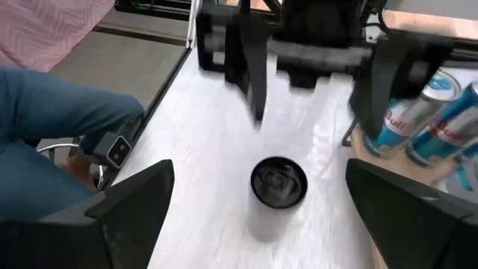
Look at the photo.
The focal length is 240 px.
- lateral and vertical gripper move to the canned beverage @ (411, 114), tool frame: 0.196 m right, 0.022 m down
